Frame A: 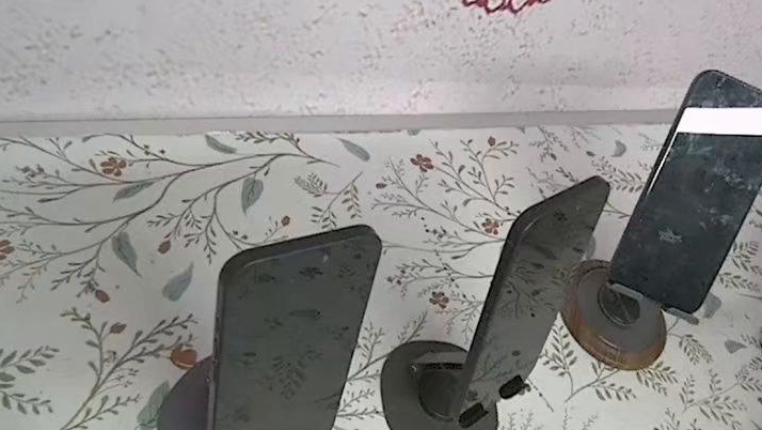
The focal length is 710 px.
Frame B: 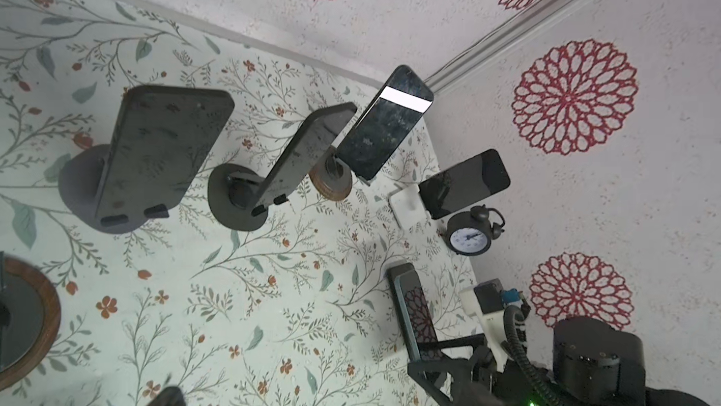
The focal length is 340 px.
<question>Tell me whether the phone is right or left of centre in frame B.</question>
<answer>right</answer>
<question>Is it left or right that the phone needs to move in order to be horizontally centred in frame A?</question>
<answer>left</answer>
